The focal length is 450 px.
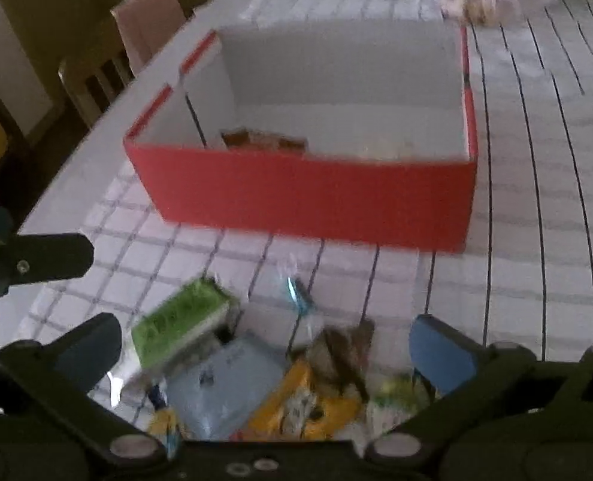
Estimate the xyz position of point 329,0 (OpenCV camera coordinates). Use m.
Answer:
(0.065, -0.430, 0.722)

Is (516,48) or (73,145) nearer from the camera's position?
(516,48)

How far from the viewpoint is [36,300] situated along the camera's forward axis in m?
0.400

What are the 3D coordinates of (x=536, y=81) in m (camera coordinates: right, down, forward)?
(0.305, -0.194, 0.476)

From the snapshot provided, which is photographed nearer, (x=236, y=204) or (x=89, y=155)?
(x=236, y=204)

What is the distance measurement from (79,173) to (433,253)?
0.436 metres

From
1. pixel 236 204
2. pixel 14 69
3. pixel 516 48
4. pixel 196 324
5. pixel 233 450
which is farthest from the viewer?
pixel 14 69

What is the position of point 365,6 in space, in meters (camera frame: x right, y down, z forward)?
(0.124, -0.399, 0.686)

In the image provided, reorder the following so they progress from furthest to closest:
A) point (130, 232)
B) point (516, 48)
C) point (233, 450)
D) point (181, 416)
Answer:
point (516, 48) > point (130, 232) > point (181, 416) > point (233, 450)

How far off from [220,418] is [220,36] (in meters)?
0.407

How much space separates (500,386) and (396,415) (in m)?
0.217

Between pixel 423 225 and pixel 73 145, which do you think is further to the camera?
pixel 73 145

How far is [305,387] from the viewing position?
0.287m

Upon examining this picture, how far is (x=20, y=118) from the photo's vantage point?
192.8cm

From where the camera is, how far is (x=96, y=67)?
0.824 meters

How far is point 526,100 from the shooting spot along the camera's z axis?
18.27 inches

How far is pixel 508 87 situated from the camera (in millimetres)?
484

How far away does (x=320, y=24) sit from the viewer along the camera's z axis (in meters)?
0.437

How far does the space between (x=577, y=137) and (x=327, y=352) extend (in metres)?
0.367

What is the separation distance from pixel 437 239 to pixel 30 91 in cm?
236.6

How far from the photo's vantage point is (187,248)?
411 millimetres

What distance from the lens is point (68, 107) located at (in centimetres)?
229.2

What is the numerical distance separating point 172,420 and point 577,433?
291mm
